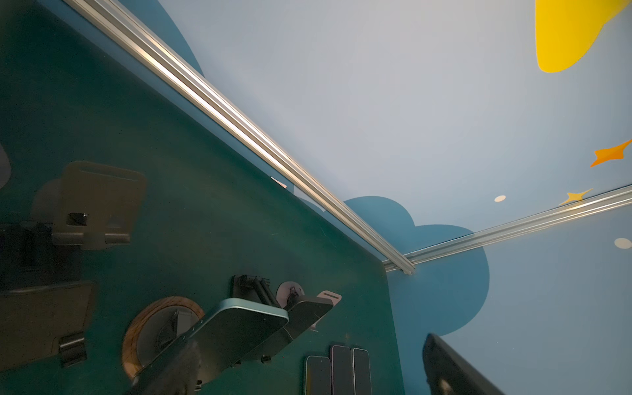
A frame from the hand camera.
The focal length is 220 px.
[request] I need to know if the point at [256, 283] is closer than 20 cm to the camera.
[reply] no
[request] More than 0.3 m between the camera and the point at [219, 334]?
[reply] no
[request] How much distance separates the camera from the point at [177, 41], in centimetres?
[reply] 32.1
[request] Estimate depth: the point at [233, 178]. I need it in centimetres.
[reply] 43.3
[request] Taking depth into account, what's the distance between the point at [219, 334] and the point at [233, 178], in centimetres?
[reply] 31.0
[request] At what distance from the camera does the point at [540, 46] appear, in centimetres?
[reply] 31.6
